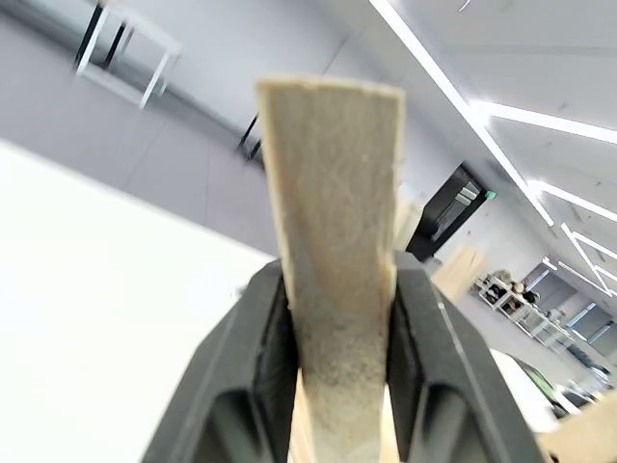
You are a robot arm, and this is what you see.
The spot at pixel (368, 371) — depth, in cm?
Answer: 7.4
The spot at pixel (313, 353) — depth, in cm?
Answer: 7.1
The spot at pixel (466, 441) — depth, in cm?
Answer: 4.9
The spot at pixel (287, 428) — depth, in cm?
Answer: 7.1
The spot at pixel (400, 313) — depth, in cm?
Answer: 6.3
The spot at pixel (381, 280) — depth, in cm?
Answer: 6.3
